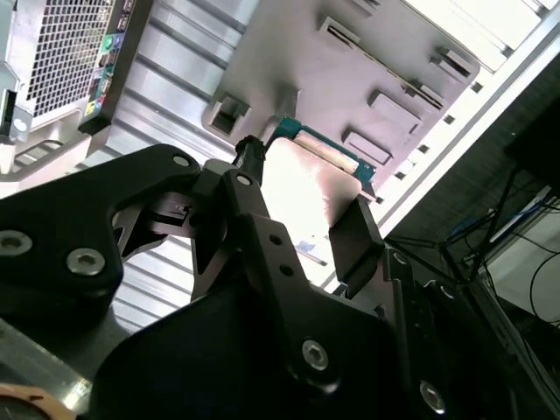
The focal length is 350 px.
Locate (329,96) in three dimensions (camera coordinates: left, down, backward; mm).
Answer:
(-53, -115, -361)

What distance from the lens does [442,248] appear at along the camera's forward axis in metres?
1.299

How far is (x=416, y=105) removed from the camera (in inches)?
14.10

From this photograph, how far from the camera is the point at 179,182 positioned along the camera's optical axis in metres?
0.102

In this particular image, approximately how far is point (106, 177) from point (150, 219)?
0.074 feet

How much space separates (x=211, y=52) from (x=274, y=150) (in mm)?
261

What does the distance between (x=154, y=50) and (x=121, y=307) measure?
1.303 ft

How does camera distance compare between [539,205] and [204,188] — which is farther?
[539,205]

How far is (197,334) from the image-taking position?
0.066 metres

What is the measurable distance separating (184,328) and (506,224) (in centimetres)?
130.3

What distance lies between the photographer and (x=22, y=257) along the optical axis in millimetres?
59

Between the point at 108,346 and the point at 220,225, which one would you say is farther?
the point at 220,225

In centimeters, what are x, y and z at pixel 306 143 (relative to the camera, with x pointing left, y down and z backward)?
(-1.1, -2.6, -14.0)

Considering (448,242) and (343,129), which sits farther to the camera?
(448,242)

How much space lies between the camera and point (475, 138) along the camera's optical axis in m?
0.380

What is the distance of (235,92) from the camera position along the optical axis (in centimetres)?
36.6

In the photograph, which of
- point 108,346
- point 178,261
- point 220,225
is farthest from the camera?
point 178,261

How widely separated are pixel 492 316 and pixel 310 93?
1.055 meters

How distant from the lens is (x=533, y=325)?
1558 millimetres

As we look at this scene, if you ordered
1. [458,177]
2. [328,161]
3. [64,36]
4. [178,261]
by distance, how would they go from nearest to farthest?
1. [328,161]
2. [64,36]
3. [178,261]
4. [458,177]

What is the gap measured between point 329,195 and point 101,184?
0.097 meters

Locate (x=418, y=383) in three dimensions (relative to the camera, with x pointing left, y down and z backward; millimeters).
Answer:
(-29, 36, -70)

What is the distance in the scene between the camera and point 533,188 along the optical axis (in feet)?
4.196
